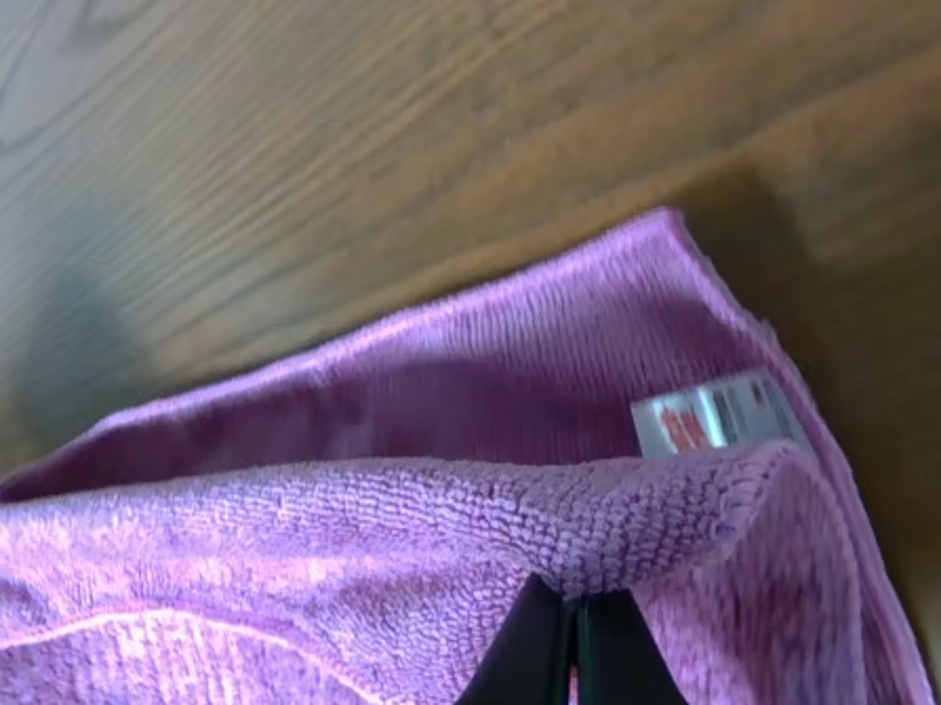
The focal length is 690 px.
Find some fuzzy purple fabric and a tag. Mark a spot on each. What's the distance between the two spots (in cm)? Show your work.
Fuzzy purple fabric: pixel (232, 579), depth ≈ 18.4 cm
Tag: pixel (729, 411), depth ≈ 13.4 cm
Difference across the image ≈ 13.2 cm
Depth difference = 18.4 - 13.4 = 5.0 cm
Total distance = √(difference across the image² + depth difference²) = √(13.2² + 5.0²) = 14.1 cm
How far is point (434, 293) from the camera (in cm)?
19.0
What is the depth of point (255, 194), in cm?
23.9
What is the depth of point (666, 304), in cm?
14.6
